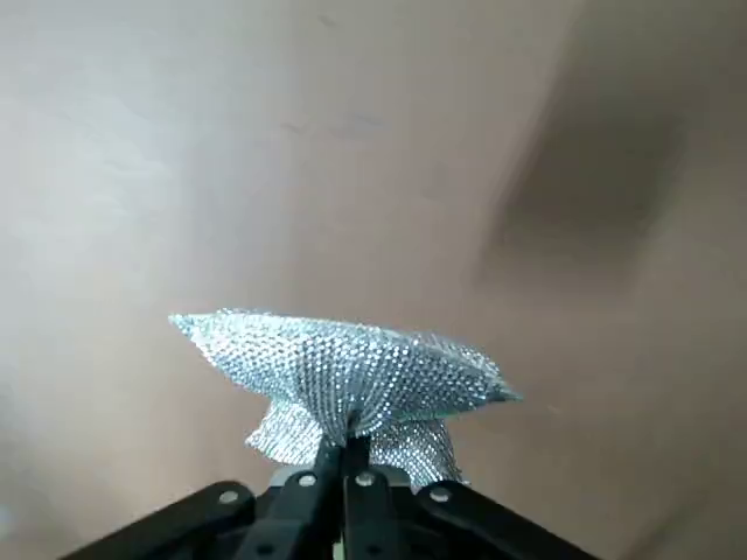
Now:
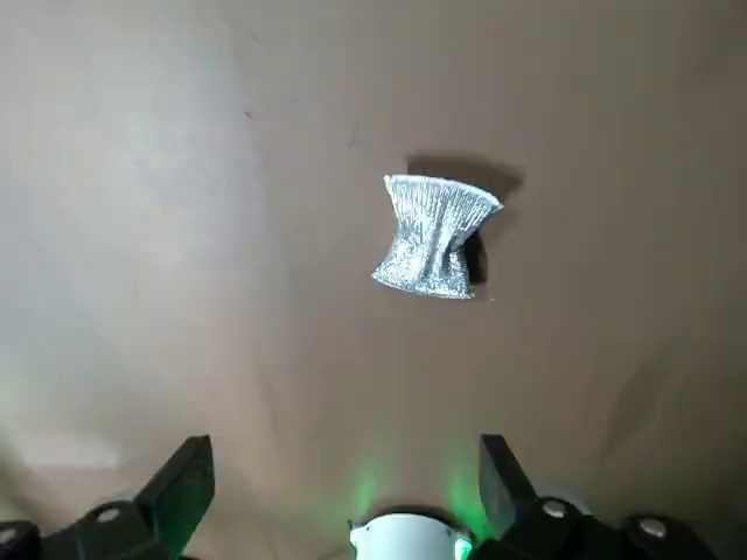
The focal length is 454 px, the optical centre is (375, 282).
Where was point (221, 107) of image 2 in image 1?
[232, 100]
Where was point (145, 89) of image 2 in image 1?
[117, 51]
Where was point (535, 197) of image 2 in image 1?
[644, 294]
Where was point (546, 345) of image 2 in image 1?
[598, 466]
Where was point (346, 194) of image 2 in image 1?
[390, 250]
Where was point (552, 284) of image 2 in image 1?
[630, 399]
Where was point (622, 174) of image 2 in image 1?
out of view
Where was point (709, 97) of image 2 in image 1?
out of view
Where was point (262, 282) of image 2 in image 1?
hidden
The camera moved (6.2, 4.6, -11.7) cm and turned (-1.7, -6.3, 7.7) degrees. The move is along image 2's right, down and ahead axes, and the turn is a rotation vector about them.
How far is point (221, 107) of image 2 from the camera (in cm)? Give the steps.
Match in image 1: (232, 100)
Lens distortion: small
Corrected for the turn = (232, 100) rotated by (1.7, 6.3, -7.7) degrees = (261, 107)
Disparity in x = 261 - 221 = 40 px
Pixels from centre = 261 - 375 = -114 px
Depth = (focal length · move right - pixels from centre · move ahead) / disparity = (454 · 6.2 - (-114) · (-11.7)) / 40 = (2814.8 - 1333.8) / 40 = 1481 / 40 = 37.0 cm
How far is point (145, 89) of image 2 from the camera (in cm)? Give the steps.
Match in image 1: (117, 51)
Lens distortion: small
Corrected for the turn = (117, 51) rotated by (1.7, 6.3, -7.7) degrees = (149, 80)
Disparity in y = 80 - 89 = -9 px, too small to triangulate
Depth by eye ≈ 35.8 cm
